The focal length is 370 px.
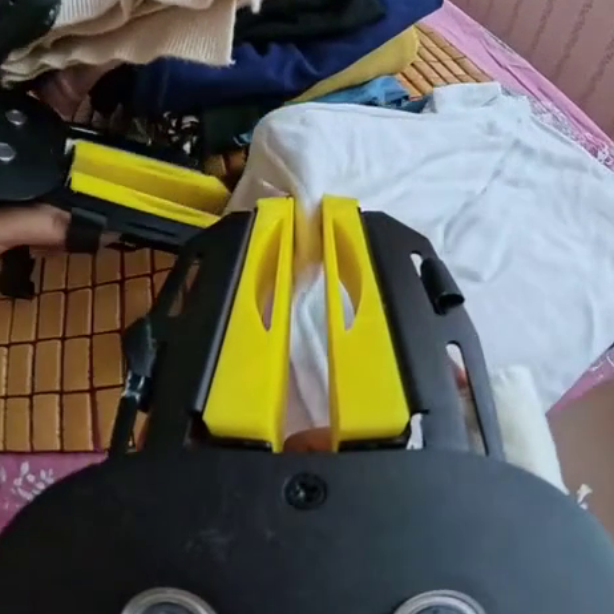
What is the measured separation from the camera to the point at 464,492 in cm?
5.2

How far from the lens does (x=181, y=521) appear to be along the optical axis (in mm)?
50

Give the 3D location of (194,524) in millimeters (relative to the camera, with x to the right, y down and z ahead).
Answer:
(-16, 32, 50)

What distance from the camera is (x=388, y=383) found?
0.07 metres

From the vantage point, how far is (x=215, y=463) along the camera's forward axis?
0.185 feet

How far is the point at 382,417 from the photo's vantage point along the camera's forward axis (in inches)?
2.64

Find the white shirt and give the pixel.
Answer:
(517,201)

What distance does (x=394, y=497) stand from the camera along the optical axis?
0.173ft

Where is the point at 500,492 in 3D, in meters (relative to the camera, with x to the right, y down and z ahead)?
(0.029, 0.030, 0.051)

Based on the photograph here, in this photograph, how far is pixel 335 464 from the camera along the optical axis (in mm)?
57

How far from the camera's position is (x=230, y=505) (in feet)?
0.17

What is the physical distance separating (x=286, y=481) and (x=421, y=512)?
20mm
